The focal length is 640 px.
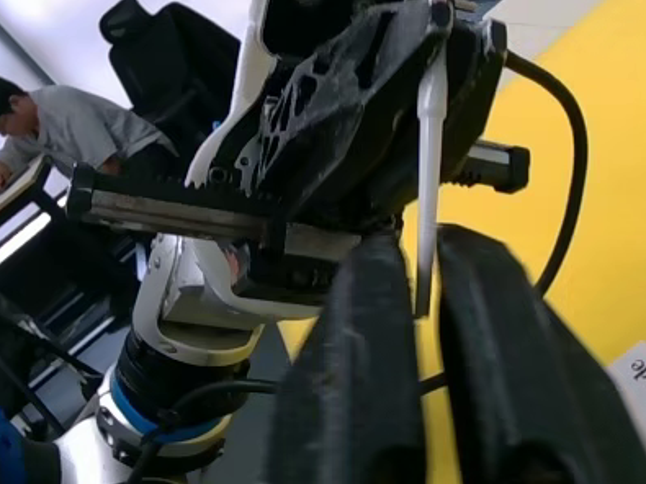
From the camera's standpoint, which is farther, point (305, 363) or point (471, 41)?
point (471, 41)

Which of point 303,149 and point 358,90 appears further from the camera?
point 303,149

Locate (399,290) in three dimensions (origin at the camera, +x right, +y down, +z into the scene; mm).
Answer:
(9, 6, 76)

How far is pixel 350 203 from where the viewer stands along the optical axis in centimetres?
13.9

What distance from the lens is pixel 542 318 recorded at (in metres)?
0.071

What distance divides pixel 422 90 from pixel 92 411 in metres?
0.302

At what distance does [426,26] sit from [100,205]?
0.079 m

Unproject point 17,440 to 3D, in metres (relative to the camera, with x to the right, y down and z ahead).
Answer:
(-0.142, 0.092, 0.317)

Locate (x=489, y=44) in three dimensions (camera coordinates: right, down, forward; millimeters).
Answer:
(24, -29, 90)

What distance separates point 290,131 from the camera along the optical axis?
139 millimetres

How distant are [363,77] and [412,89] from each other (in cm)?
1.2

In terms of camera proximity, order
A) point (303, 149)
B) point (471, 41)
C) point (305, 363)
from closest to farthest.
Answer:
point (305, 363)
point (471, 41)
point (303, 149)

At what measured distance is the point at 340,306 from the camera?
0.244 feet

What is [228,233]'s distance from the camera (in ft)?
0.487

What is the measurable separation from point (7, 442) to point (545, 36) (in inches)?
22.51

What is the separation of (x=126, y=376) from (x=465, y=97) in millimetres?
262

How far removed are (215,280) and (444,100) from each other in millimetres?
136

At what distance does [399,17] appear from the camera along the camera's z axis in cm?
9.8

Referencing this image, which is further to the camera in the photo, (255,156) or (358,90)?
(255,156)

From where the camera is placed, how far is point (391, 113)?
10.3 cm

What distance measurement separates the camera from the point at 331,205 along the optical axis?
13.9 cm

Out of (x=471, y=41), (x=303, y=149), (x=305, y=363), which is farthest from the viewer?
(x=303, y=149)

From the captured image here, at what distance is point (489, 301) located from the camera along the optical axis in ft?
0.237
